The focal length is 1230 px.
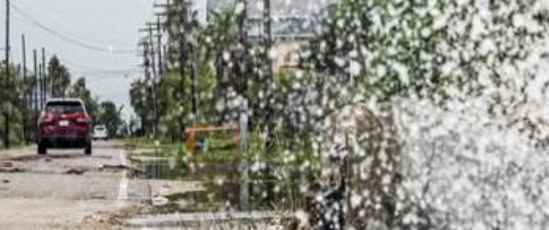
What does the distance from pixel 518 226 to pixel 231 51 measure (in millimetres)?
71352

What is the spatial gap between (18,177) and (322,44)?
49324 millimetres

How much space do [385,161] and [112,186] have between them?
36.7 ft

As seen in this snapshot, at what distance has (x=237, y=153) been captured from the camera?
103 feet

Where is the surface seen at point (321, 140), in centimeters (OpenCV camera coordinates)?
(37, 20, 970)

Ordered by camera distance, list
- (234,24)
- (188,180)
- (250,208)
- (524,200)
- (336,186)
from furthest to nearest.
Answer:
(234,24)
(188,180)
(250,208)
(336,186)
(524,200)

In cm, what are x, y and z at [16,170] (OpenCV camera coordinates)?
(-507, 110, 2419)

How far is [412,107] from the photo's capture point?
770 cm

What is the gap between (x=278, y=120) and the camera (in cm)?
4222

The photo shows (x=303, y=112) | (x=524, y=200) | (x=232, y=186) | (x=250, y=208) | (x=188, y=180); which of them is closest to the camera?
(x=524, y=200)

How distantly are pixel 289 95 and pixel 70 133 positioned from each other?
10.9 m

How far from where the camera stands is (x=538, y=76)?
48.2ft

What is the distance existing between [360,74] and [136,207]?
6.13m

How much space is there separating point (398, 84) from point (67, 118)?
1688 cm

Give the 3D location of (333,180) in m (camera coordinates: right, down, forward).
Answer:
(0.42, 0.47, 8.82)

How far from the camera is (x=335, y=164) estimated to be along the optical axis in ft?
29.0

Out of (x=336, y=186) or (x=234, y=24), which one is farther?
(x=234, y=24)

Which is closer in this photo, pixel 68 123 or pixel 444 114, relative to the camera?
pixel 444 114

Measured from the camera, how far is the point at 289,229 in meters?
9.07

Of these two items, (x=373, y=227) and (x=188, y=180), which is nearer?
(x=373, y=227)

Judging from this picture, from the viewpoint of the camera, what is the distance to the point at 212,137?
178 ft

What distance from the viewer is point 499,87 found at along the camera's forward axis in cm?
1641

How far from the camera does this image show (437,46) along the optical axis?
25.9 meters
